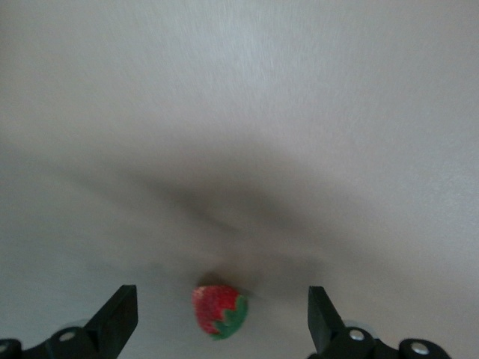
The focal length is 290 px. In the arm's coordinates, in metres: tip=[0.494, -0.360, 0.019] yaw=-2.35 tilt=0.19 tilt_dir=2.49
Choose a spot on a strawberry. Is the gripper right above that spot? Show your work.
Strawberry: at (220, 306)
Spot straight below the gripper: (224, 268)
Offset right in the picture: about -0.002 m
Offset up in the picture: about -0.013 m
Picture right, in the arm's axes = (cos(yaw), sin(yaw)) = (cos(-2.35), sin(-2.35)) = (-0.703, -0.711)
Picture up, in the arm's axes = (-sin(yaw), cos(yaw)) = (0.711, -0.703)
Move = offset right * picture right + offset up * picture up = -0.002 * (-0.703, -0.711) + (-0.013) * (0.711, -0.703) = (-0.008, 0.011) m
Goal = tip + move = (0.494, -0.360) + (-0.008, 0.011) = (0.486, -0.349) m
Distance to move = sqrt((-0.008)^2 + 0.011^2) = 0.014 m
Lined up (within 0.02 m)? 0.014 < 0.02, so yes
